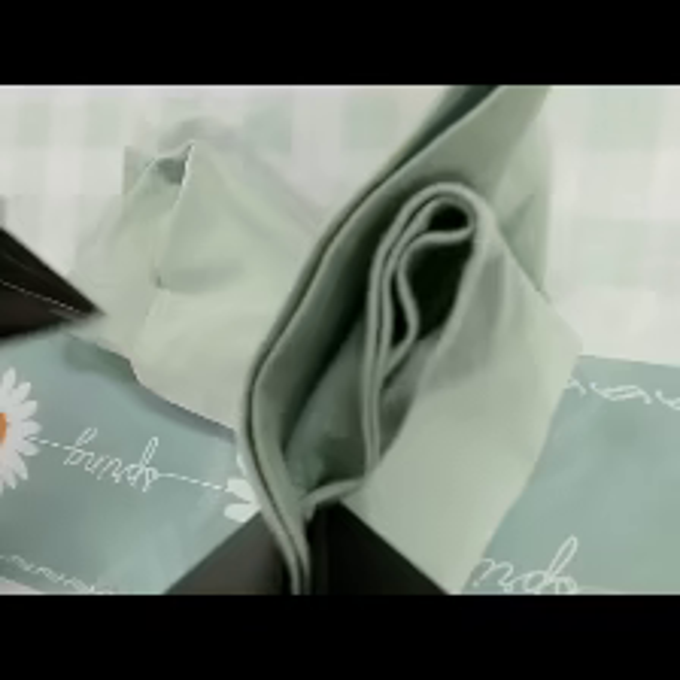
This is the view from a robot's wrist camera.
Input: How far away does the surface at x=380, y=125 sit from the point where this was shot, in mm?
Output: Roughly 459 mm from the viewpoint.
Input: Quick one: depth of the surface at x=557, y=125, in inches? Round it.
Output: Estimated at 16 in.
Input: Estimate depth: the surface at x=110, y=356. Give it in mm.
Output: I'd say 563 mm.
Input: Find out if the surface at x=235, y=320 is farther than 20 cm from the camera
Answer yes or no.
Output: Yes
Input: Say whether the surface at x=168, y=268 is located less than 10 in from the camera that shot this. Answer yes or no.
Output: No
